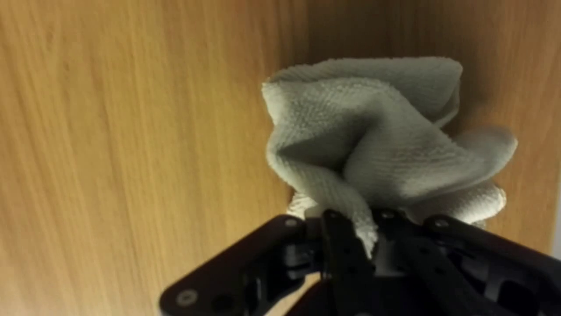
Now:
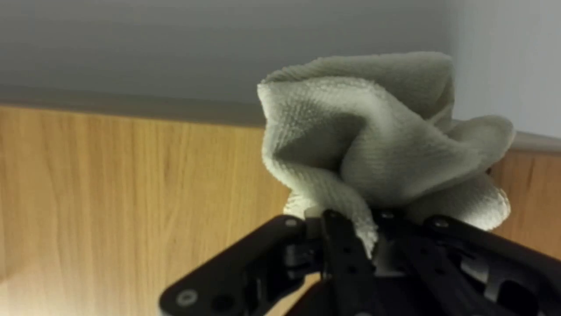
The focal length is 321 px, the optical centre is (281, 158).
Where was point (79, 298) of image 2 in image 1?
out of view
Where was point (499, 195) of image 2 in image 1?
moved
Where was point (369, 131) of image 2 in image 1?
moved
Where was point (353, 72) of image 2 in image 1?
moved
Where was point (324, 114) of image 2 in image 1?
moved
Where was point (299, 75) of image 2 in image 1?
moved
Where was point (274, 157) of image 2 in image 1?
moved
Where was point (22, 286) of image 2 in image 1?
out of view
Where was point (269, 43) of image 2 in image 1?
out of view
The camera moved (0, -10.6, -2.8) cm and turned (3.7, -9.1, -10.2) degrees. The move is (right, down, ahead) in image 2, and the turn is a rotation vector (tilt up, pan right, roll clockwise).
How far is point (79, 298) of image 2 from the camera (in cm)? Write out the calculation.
Match in image 1: out of view, so can't triangulate
Depth by eye ≈ 23.4 cm
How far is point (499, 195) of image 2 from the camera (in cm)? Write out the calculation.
Match in image 1: it moved, so can't triangulate
Depth by eye ≈ 14.0 cm
